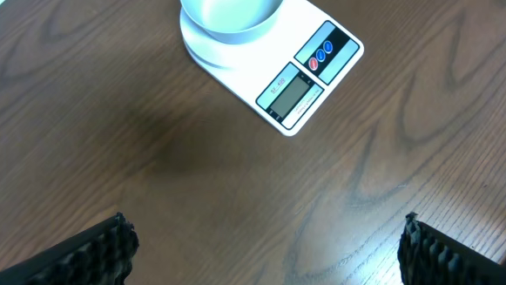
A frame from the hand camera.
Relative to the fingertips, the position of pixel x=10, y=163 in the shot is higher.
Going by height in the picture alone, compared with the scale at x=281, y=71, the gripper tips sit lower.
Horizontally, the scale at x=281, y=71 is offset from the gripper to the right.
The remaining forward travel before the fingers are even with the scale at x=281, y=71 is 273mm.
